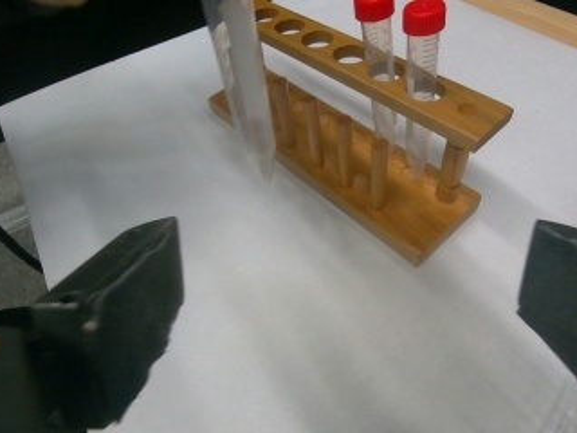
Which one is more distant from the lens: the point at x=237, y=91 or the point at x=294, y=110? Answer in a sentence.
The point at x=294, y=110 is further away.

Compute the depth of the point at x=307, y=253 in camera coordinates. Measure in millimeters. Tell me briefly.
Approximately 264 millimeters.

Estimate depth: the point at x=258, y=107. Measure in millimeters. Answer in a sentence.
It's 158 millimeters away.

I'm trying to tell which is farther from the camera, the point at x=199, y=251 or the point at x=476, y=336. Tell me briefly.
Looks like the point at x=199, y=251.

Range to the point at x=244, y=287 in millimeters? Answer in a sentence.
The camera is 254 millimeters from the point at x=244, y=287.

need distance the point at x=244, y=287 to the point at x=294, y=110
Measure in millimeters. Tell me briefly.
Best guess: 162 millimeters.

